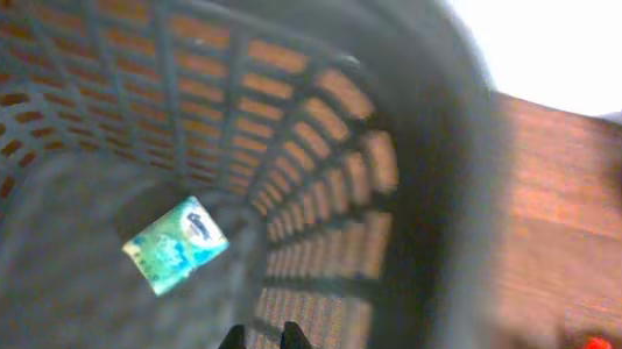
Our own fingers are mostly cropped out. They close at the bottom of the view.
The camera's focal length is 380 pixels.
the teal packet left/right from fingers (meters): 0.075 left
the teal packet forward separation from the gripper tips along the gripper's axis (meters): 0.196
